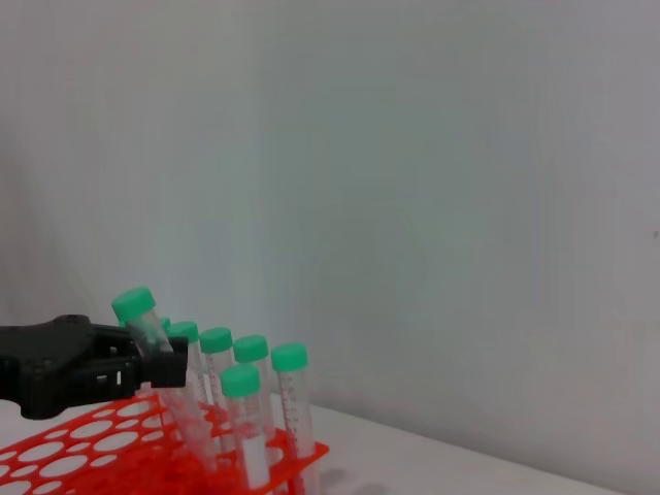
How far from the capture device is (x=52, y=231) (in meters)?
0.849

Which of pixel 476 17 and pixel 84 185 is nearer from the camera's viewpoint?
pixel 476 17

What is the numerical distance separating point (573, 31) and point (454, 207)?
13.8 cm

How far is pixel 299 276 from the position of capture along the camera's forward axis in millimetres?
572

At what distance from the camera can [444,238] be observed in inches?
18.20

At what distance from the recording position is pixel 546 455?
452 mm

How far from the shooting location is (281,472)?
374 mm

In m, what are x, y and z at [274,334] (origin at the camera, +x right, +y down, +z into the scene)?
(-0.061, 0.084, 0.614)

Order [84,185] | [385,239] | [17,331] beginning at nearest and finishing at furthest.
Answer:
[17,331], [385,239], [84,185]

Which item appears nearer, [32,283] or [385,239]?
[385,239]

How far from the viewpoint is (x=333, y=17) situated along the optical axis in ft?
1.568

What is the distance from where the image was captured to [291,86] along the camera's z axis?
52.2cm

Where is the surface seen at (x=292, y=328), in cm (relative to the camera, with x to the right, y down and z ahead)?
(-4.3, 7.6, 59.5)

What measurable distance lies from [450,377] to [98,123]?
19.28 inches

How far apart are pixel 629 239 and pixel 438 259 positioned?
135mm

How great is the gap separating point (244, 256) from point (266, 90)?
6.48 inches

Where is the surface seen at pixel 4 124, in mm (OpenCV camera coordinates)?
(-450, -169, 854)

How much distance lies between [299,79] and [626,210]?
27.2 cm

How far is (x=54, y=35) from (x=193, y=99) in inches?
9.84

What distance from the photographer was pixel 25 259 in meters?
0.922

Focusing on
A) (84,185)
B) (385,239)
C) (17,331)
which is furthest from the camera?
(84,185)

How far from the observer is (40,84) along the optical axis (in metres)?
0.774

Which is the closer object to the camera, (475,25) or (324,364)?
(475,25)
